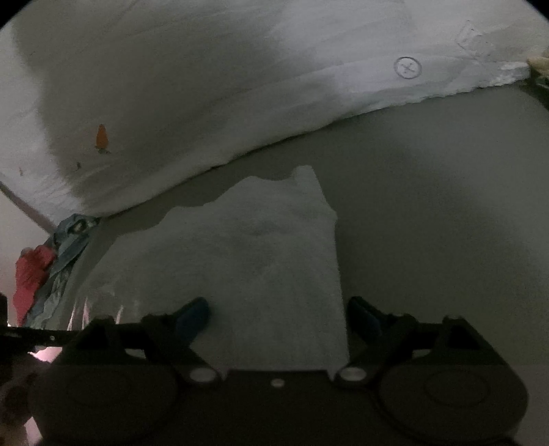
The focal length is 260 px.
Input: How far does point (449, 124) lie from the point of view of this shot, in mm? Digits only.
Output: 201
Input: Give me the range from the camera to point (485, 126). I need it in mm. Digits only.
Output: 176
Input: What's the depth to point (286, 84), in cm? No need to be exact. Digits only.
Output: 25
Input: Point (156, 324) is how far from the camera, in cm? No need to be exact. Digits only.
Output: 8
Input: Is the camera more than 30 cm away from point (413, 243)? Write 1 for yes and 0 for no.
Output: 0
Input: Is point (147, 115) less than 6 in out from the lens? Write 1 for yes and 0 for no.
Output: 0
